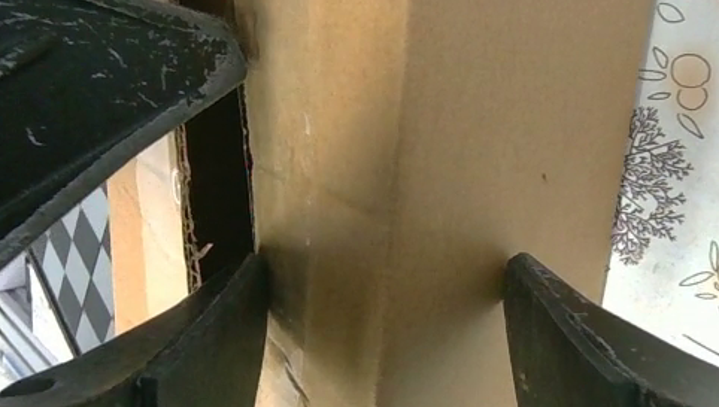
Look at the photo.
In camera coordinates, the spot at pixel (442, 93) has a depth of 0.110 m.
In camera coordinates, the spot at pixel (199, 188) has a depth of 0.146 m.
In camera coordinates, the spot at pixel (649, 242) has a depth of 0.196 m.
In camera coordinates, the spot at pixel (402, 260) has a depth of 0.112 m.
